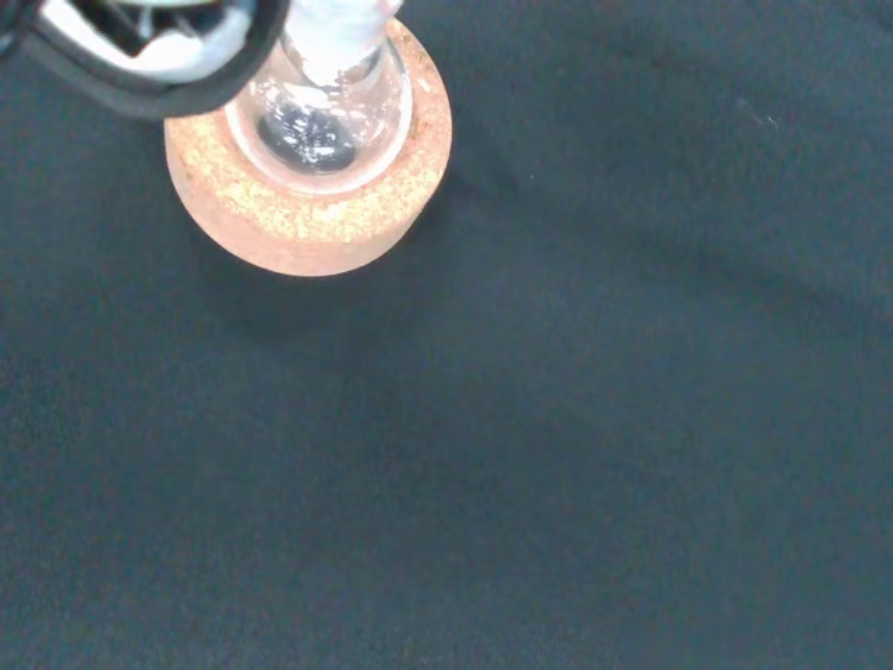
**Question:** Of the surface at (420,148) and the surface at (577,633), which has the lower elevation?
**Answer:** The surface at (577,633)

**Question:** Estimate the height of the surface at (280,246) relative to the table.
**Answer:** 1.9 cm

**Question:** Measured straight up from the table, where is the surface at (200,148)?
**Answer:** 3.0 cm

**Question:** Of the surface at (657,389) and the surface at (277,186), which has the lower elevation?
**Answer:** The surface at (657,389)

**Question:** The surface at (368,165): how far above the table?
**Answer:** 2.9 cm

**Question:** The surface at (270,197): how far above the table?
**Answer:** 2.8 cm

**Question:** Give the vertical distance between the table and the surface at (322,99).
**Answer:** 4.4 cm

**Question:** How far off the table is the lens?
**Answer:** 24.3 cm

